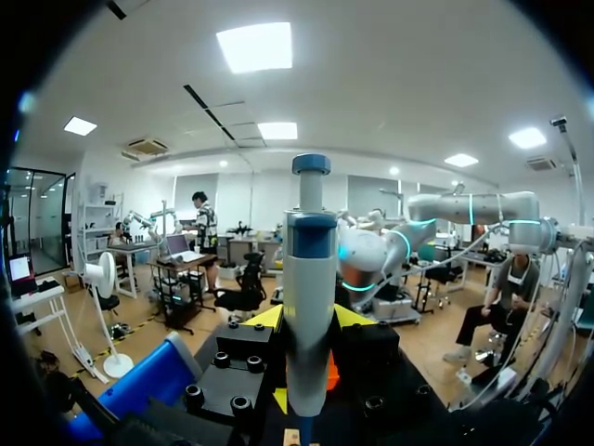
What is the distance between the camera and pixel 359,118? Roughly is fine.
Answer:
235 centimeters.
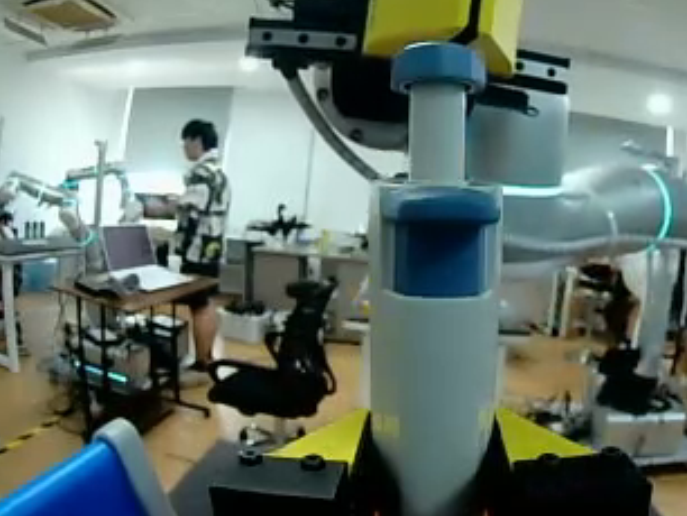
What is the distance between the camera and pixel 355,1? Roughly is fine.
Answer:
17 centimeters.
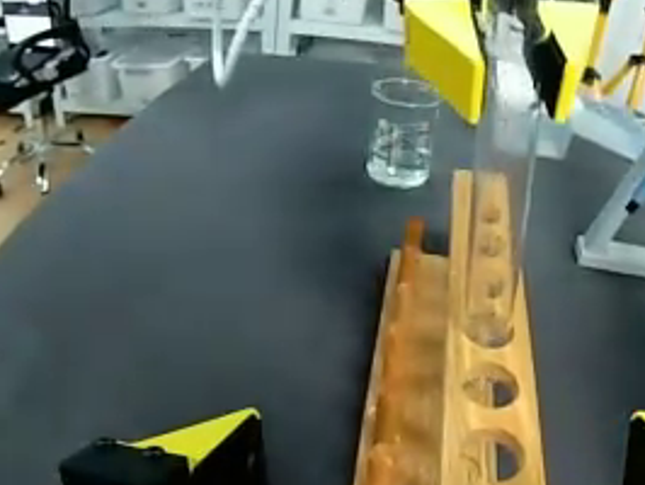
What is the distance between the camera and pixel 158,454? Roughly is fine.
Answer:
9 centimeters.
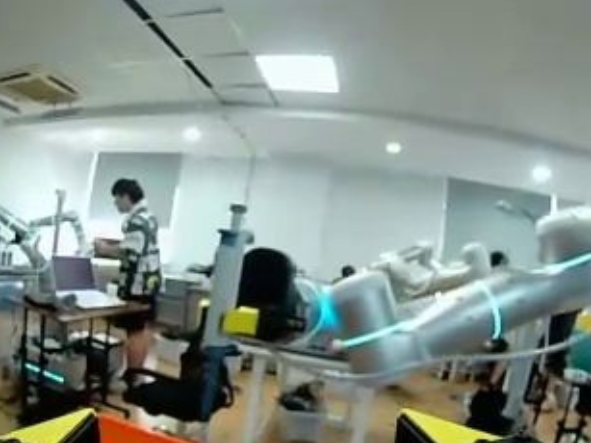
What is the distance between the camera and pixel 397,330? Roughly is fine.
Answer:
58 centimeters.
